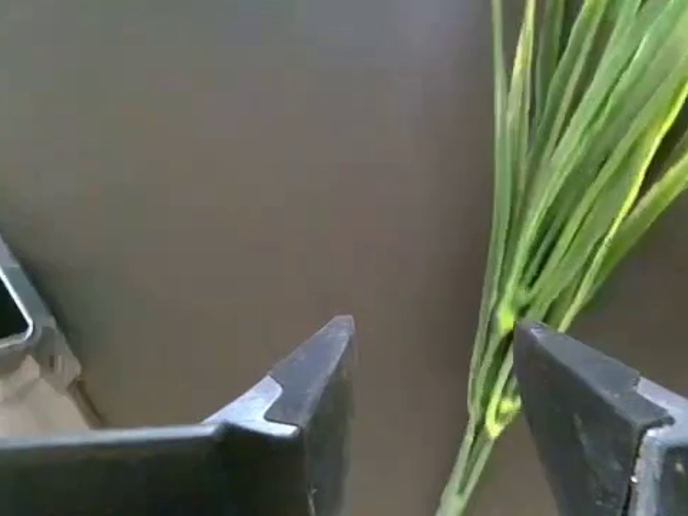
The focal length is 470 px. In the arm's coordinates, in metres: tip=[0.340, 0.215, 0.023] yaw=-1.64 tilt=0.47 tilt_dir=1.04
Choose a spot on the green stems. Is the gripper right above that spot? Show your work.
Green stems: at (502, 330)
Where the gripper would land: (480, 313)
Error right in the image ≈ 0.010 m
Error up in the image ≈ 0.002 m
Image right, in the arm's axes = (cos(yaw), sin(yaw)) = (cos(-1.64), sin(-1.64)) = (-0.069, -0.998)
Image up, in the arm's axes = (-sin(yaw), cos(yaw)) = (0.998, -0.069)
Move = error right × image right + error up × image up = 0.010 × (-0.069, -0.998) + 0.002 × (0.998, -0.069) = (0.001, -0.010) m
Target = tip + move = (0.340, 0.215) + (0.001, -0.010) = (0.341, 0.205) m
Length of the move = √(0.001² + (-0.010)²) = 0.010 m
Lined up (within 0.02 m)? 0.010 < 0.02, so yes
